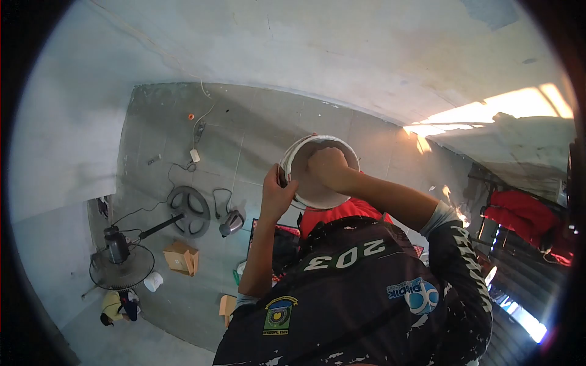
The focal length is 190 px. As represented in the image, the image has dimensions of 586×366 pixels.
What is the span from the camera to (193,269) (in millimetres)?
1428

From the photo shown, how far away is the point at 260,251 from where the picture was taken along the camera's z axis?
395 millimetres

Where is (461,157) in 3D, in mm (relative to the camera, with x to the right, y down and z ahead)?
(1719, -283, 1362)

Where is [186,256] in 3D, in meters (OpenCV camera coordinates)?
(-0.926, 0.611, 1.314)

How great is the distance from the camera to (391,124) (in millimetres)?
1377

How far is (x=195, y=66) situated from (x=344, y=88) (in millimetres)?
1011

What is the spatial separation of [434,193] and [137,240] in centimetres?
236.0

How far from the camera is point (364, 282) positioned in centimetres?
20.4

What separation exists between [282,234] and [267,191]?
1.081 meters

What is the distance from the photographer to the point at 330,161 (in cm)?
39.3

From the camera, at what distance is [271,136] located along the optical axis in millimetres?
1370

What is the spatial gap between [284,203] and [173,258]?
151.8 centimetres

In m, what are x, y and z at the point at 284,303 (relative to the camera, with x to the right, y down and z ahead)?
(-0.015, 0.159, 0.215)

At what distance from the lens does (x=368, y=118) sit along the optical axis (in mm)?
1351

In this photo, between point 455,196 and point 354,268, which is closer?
point 354,268

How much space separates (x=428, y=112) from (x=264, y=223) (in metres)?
1.222

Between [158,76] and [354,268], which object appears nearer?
[354,268]

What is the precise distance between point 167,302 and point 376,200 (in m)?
2.531

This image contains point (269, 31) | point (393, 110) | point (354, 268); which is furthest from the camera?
point (393, 110)

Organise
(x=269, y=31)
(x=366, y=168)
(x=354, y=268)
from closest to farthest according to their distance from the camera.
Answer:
(x=354, y=268) → (x=269, y=31) → (x=366, y=168)

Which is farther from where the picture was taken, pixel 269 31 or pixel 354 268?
pixel 269 31

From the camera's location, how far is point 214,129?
53.35 inches

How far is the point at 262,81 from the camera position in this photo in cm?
118.3
